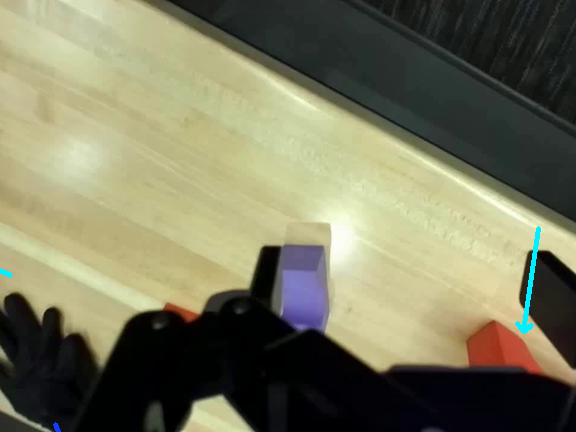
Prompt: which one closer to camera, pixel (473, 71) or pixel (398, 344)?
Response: Pixel (398, 344).

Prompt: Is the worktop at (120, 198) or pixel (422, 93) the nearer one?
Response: The worktop at (120, 198).

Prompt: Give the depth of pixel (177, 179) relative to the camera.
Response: 15.2 in.

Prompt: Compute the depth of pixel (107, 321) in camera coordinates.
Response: 19.5 in.

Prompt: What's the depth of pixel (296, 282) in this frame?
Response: 14.1 in.

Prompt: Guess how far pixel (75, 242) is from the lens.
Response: 17.8 in.

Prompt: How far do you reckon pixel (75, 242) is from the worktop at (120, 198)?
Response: 3.2 in.

